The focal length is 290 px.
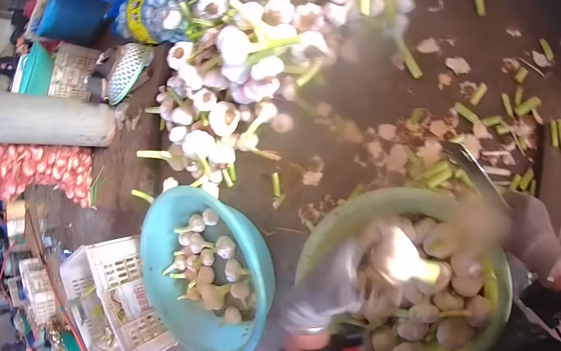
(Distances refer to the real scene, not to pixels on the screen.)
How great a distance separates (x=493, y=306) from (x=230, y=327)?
603mm

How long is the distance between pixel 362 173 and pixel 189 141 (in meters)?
0.377

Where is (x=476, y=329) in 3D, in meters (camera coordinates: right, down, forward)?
(0.313, 0.253, 0.349)

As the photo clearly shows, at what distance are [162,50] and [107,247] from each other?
61.5cm

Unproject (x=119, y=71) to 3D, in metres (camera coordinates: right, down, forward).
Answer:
(-0.563, -0.356, 0.838)

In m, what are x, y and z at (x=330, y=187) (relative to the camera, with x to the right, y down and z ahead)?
(0.100, 0.024, 0.580)

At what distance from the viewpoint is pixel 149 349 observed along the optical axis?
2.081 ft

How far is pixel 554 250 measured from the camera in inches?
8.54

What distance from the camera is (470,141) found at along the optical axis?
1.430 feet

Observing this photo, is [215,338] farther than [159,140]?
No

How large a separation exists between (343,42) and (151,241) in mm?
656

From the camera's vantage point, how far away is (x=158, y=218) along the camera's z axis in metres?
0.692

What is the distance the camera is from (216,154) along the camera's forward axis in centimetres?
66.7

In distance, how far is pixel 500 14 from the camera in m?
0.400

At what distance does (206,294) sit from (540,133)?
841 millimetres

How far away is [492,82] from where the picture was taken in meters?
0.415

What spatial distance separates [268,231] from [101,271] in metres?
0.466

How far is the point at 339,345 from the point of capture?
0.305 metres

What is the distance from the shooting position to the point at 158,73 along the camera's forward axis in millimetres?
840
